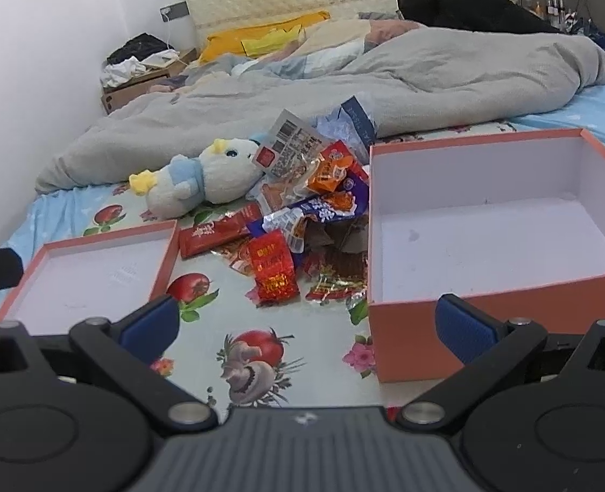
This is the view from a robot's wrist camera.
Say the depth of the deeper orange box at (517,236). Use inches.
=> 19.6
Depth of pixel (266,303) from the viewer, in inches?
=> 20.1
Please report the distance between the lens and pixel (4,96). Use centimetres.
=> 114.4
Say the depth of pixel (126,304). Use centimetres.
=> 55.2
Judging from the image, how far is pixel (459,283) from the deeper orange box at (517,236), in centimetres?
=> 12.3
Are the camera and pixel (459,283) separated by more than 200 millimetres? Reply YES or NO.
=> YES
